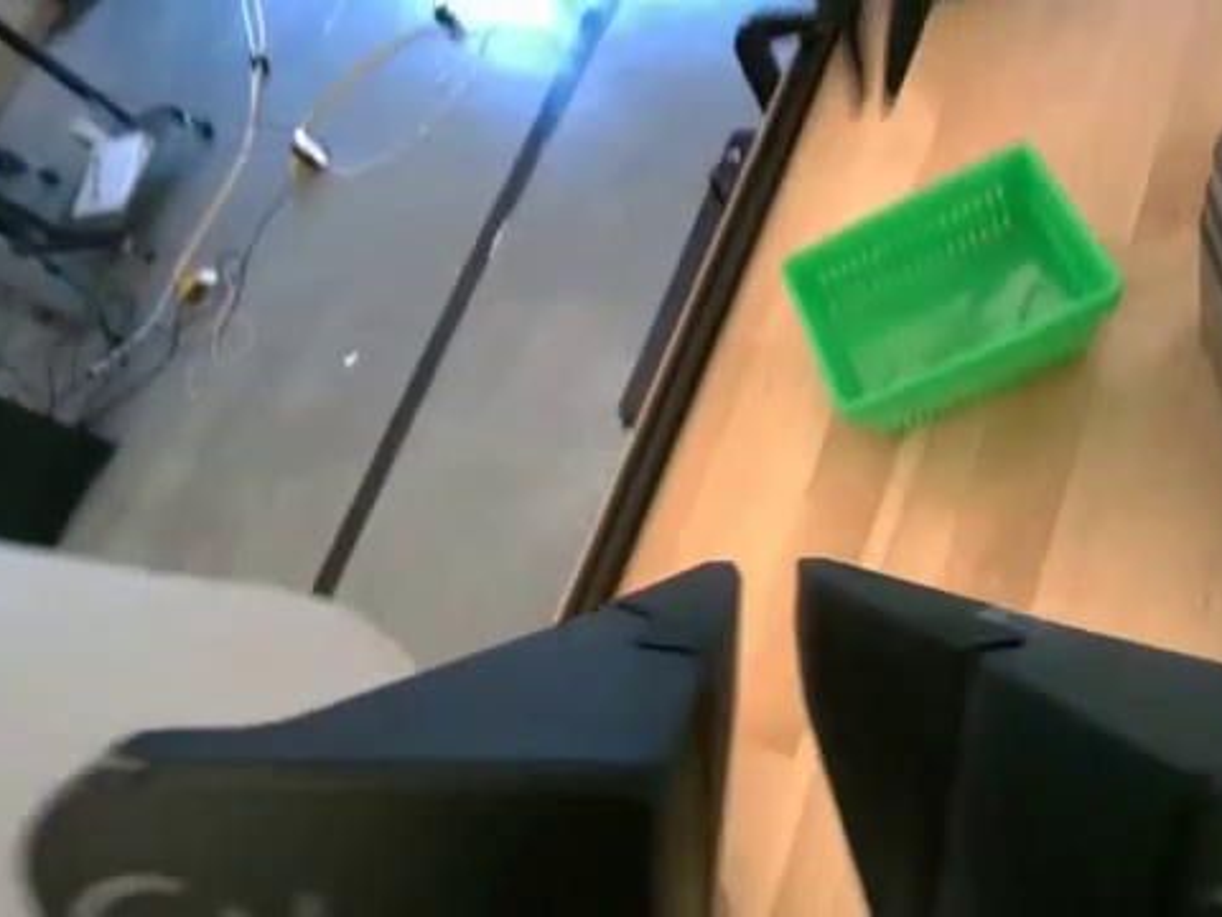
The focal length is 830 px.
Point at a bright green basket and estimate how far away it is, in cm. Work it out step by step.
Position in the image: (955, 281)
Endpoints: (905, 197), (999, 386)
Span in the image = √((999 − 905)² + (386 − 197)²) = 211 px
Real span ≈ 12.6 cm
Distance = focal length × real span ÷ span in the image = 830 × 12.6 ÷ 211 = 49.6 cm
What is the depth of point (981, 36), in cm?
60.8
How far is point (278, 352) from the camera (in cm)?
261.5
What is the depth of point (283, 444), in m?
2.406
